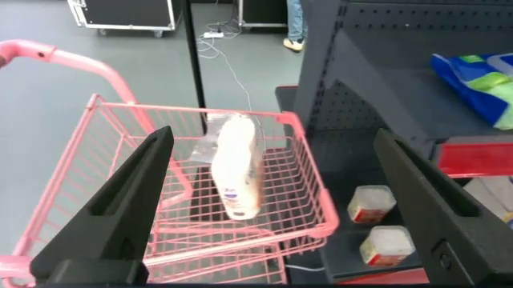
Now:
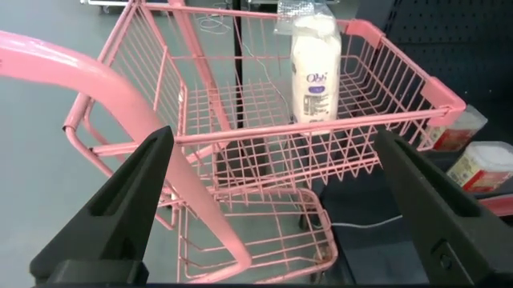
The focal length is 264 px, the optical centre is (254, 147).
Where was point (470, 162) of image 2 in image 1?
[372, 245]
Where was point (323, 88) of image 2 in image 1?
[236, 195]
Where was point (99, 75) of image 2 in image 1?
[17, 267]
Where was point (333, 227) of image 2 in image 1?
[287, 269]
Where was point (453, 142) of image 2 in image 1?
[370, 217]
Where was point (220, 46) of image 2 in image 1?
[208, 71]
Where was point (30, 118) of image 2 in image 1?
[25, 148]
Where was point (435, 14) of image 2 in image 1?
[353, 109]
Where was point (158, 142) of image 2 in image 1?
on the gripper
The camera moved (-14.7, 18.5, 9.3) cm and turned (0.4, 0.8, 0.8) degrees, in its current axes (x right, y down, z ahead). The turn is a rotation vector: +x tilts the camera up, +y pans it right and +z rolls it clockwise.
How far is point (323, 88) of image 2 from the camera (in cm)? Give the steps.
In image 1: (236, 195)
Lens distortion: small
Without the rotation = (236, 195) rotated by (-0.4, -0.8, -0.8) degrees = (233, 197)
Parallax in y = 197 − 88 = 109 px
Pixels from centre = 197 − 147 = 50 px
Depth = (focal length × move down − pixels from centre × move ahead) / parallax = (264 × 18.5 − 50 × 9.3) / 109 = (4884 − 465) / 109 = 4419 / 109 = 40.5 cm
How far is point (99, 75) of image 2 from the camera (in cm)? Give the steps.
In image 1: (17, 267)
Lens distortion: small
Without the rotation = (17, 267) rotated by (-0.4, -0.8, -0.8) degrees = (11, 274)
Parallax in y = 274 − 75 = 199 px
Pixels from centre = 274 − 147 = 127 px
Depth = (focal length × move down − pixels from centre × move ahead) / parallax = (264 × 18.5 − 127 × 9.3) / 199 = (4884 − 1181.1) / 199 = 3702.9 / 199 = 18.6 cm
